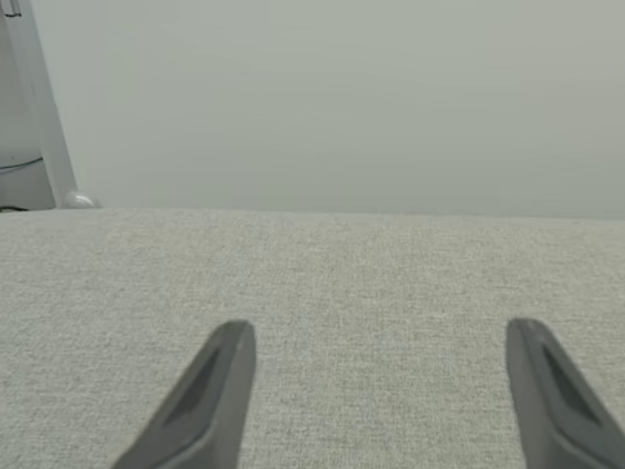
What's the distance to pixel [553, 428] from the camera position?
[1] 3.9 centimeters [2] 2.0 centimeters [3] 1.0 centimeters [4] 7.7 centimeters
4
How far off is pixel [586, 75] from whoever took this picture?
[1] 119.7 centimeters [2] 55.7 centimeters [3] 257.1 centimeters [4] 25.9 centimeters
2
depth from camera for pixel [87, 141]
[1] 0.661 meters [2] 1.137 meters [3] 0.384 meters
1
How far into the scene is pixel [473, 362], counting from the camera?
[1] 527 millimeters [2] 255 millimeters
2
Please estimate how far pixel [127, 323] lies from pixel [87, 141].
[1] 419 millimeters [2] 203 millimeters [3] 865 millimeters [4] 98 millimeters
1
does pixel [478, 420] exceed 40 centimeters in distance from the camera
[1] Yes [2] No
2
